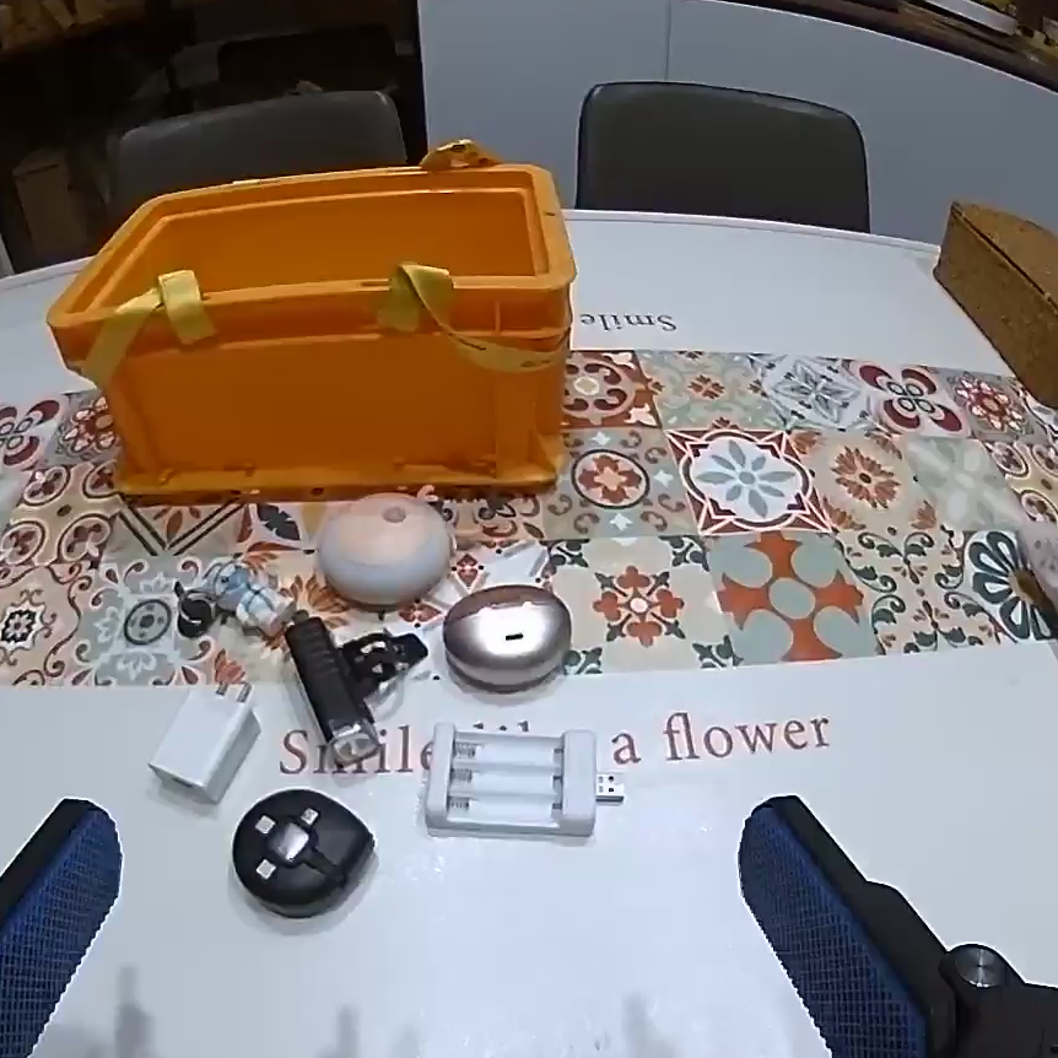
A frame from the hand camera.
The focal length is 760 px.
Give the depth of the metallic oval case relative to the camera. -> Depth: 0.363 m.
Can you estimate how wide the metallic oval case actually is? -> Roughly 0.063 m.
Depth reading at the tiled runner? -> I'd say 0.446 m.
